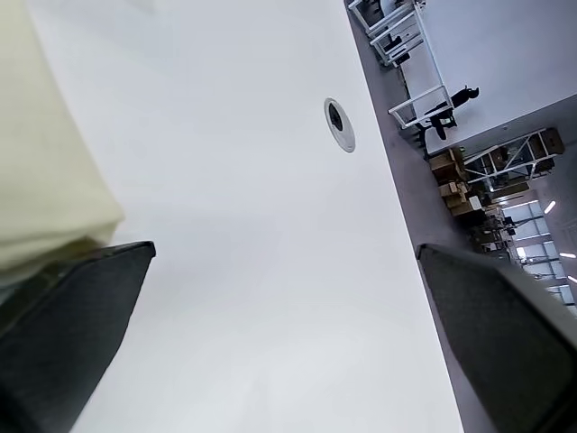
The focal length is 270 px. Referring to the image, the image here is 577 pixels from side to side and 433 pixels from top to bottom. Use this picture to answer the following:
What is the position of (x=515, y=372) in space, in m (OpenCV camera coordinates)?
(0.046, 0.028, 0.055)

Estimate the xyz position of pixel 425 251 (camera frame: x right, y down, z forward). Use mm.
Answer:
(48, 7, 96)

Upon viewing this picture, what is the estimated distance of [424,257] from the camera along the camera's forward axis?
0.097 meters

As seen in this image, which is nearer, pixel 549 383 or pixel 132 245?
pixel 549 383

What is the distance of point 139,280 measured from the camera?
0.264 feet

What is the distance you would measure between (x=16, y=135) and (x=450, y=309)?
0.132 metres

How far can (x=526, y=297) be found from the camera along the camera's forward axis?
5.4 centimetres

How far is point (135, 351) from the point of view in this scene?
0.088 m

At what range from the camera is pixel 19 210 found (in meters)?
0.071

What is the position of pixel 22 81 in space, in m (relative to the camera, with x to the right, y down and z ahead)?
(-0.079, -0.045, 0.080)

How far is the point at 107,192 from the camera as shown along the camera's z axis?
0.090 m

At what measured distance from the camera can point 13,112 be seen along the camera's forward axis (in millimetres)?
76

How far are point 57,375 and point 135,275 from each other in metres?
0.029

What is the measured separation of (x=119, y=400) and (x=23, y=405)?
0.040 metres

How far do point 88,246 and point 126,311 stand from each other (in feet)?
0.077

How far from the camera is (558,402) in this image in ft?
0.149

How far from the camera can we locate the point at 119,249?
0.242ft

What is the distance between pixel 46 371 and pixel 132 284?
29 mm

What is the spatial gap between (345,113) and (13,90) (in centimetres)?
28.7

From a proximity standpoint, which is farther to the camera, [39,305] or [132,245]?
[132,245]

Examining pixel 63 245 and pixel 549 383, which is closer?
pixel 549 383
